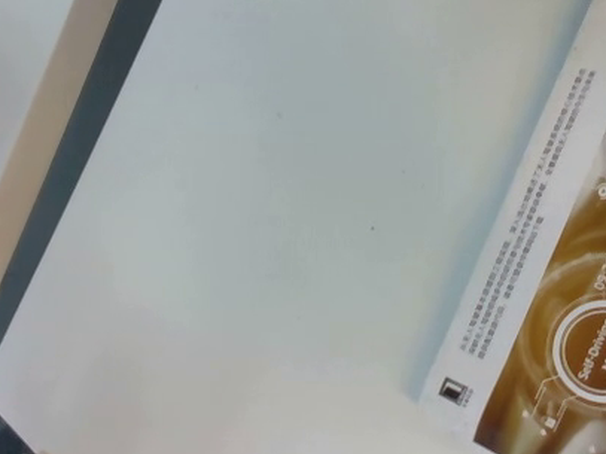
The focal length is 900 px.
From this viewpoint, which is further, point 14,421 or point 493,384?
point 14,421

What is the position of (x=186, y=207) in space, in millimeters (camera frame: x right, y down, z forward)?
(-65, -11, 505)

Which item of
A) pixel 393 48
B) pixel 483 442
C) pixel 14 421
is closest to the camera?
pixel 483 442

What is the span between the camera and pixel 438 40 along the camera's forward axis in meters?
0.43

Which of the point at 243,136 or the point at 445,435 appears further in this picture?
the point at 243,136

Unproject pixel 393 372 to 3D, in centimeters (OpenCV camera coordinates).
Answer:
(3.9, 6.3, 38.9)

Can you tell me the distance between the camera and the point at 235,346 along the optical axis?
1.485ft

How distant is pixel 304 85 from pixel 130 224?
0.451 ft

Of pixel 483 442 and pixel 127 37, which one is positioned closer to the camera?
pixel 483 442

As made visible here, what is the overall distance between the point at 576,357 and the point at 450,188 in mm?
99

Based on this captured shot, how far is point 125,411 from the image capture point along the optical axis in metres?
0.49

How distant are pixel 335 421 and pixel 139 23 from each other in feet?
1.32

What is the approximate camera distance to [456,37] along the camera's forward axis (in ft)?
1.39

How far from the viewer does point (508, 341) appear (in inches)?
14.05

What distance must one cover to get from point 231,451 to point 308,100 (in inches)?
7.17

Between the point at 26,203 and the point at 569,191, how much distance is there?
438mm

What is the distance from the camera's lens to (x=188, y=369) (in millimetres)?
469

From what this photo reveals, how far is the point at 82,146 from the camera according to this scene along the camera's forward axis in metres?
0.68

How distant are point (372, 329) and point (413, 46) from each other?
0.14m

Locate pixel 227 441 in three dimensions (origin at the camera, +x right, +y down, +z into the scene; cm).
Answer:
(-3.7, 10.5, 43.8)

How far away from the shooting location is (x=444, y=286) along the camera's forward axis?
0.39 meters

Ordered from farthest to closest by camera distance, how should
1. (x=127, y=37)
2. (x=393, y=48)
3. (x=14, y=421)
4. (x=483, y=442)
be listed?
(x=127, y=37) > (x=14, y=421) > (x=393, y=48) > (x=483, y=442)

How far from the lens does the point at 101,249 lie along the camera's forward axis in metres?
0.54
